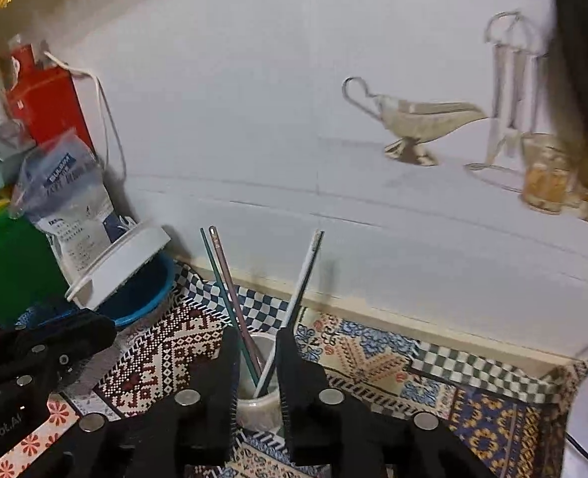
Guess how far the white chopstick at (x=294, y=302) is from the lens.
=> I'd estimate 30.3 centimetres.
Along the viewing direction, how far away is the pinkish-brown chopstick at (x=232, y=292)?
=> 30.8 centimetres from the camera.
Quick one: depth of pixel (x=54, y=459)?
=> I'd estimate 4.1 centimetres.
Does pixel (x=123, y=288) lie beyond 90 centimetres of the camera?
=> No.
